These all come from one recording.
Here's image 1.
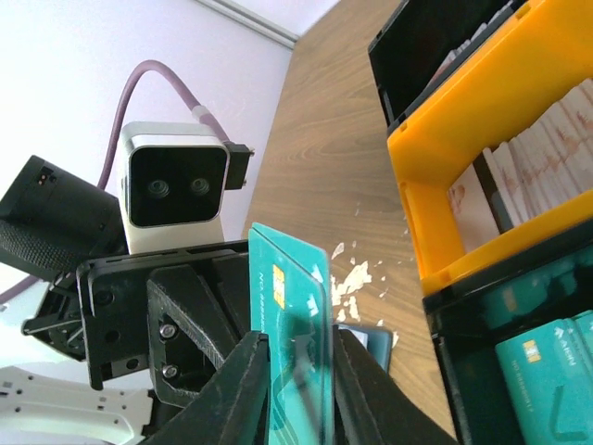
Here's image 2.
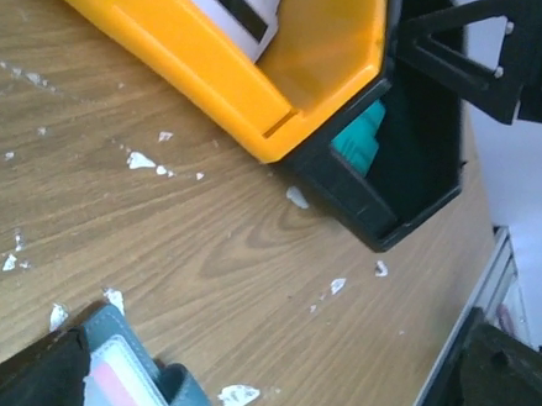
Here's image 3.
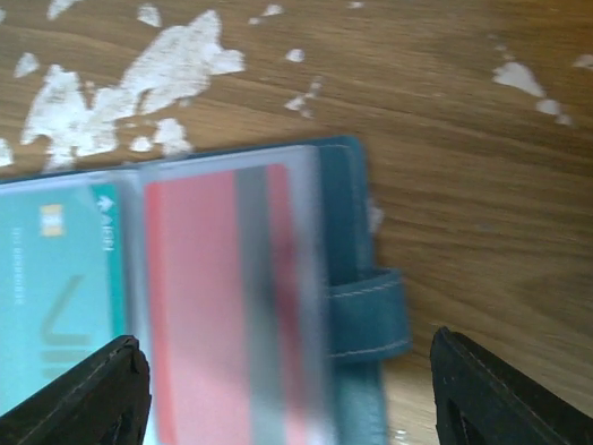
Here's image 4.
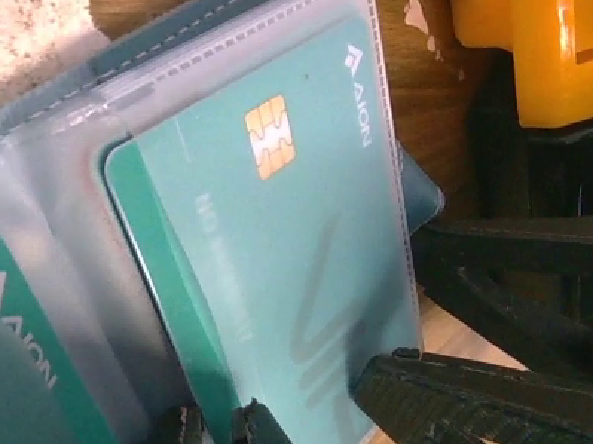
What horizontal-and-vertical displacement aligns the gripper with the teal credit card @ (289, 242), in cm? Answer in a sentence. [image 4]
Move 1.2 cm to the right and 2.9 cm up to align with the teal credit card @ (289, 242).
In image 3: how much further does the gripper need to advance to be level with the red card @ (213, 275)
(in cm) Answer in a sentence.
The red card @ (213, 275) is 4.1 cm ahead.
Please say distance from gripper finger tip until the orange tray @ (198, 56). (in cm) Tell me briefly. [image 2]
About 12.6 cm from the orange tray @ (198, 56).
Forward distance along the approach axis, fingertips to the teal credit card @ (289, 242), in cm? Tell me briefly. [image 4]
Something like 1.4 cm.
